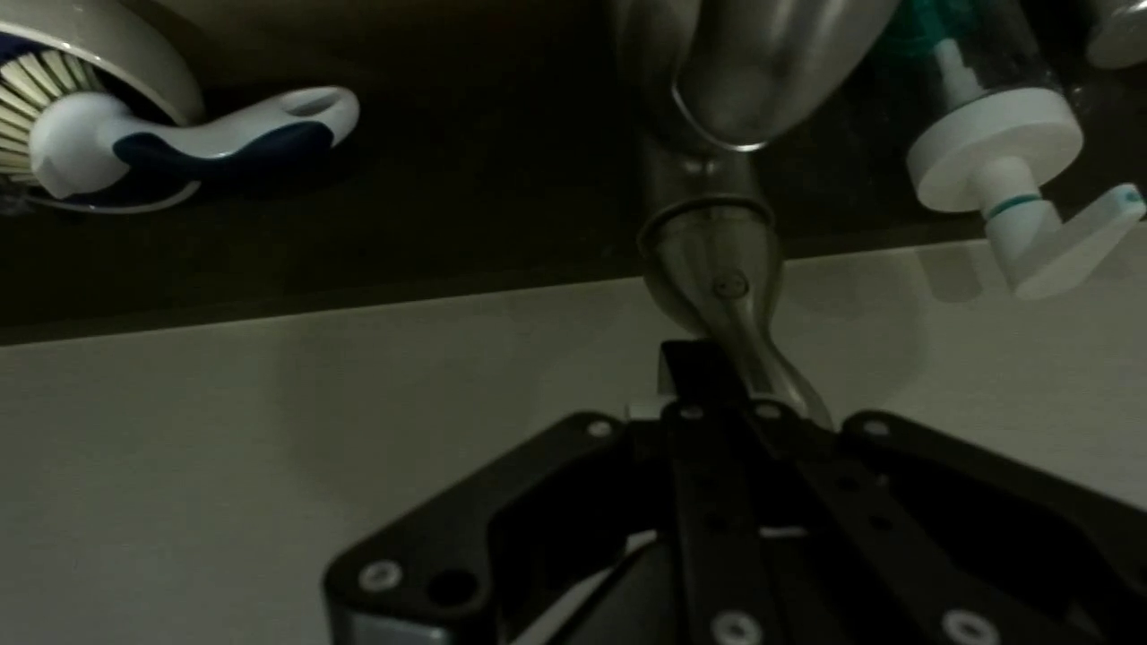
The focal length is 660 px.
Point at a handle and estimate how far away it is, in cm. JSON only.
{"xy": [292, 126], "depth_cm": 31.1}
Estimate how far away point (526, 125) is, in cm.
37.0
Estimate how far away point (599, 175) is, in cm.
36.2
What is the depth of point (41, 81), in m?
0.286
